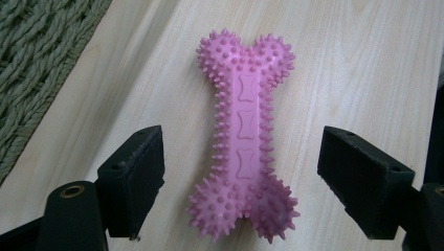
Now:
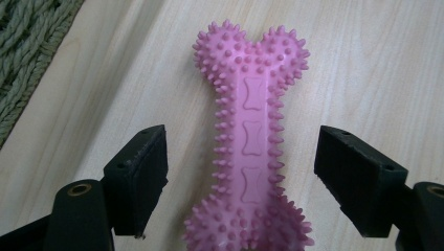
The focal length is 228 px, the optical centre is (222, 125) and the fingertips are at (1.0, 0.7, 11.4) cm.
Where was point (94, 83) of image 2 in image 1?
[111, 82]
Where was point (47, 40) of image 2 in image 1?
[74, 46]
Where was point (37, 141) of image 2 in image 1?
[61, 131]
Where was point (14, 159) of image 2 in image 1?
[41, 146]
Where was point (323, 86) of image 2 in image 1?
[309, 85]
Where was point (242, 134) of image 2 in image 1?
[237, 121]
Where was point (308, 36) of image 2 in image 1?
[295, 43]
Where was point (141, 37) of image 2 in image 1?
[152, 44]
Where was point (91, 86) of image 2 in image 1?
[109, 85]
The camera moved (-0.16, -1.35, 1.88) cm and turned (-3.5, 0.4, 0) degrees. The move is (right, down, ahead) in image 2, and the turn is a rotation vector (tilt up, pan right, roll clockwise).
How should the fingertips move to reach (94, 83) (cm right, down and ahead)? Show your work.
In image 1: (111, 82)
Lens distortion: small
Corrected for the turn = (111, 82) rotated by (3.5, -0.4, 0) degrees = (107, 67)
Disparity in y = 67 − 83 = -16 px
Pixels from centre = 67 − 125 = -58 px
Depth = (focal length × move down − pixels from centre × move ahead) ÷ disparity = (228 × (-1.35) − (-58) × 1.88) ÷ (-16) = (-307.8 − (-109.04)) ÷ (-16) = -198.76 ÷ (-16) = 12.4 cm
Right of the camera = (x − centre x) × depth ÷ focal length = (94 − 222) × 12.4 ÷ 228 = -7.0 cm
Down from the camera = (y − centre y) × depth ÷ focal length = (83 − 125) × 12.4 ÷ 228 = -2.3 cm
Offset = (right, down, depth) − fingertips = (-7.0, -2.3, 12.4) − (1.0, 0.7, 11.4) = (-8.0, -3.0, 1.0) cm
Would closing now pinch that exact spot? no
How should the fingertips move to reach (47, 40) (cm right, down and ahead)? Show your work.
In image 1: (74, 46)
Lens distortion: small
Corrected for the turn = (74, 46) rotated by (3.5, -0.4, 0) degrees = (68, 30)
Disparity in x = 68 − 47 = 21 px
Pixels from centre = 68 − 222 = -154 px
Depth = (focal length × move right − pixels from centre × move ahead) ÷ disparity = (228 × (-0.16) − (-154) × 1.88) ÷ 21 = (-36.48 − (-289.52)) ÷ 21 = 253.04 ÷ 21 = 12.0 cm
Right of the camera = (x − centre x) × depth ÷ focal length = (47 − 222) × 12.0 ÷ 228 = -9.2 cm
Down from the camera = (y − centre y) × depth ÷ focal length = (40 − 125) × 12.0 ÷ 228 = -4.5 cm
Offset = (right, down, depth) − fingertips = (-9.2, -4.5, 12.0) − (1.0, 0.7, 11.4) = (-10.2, -5.2, 0.6) cm
Would closing now pinch that exact spot? no
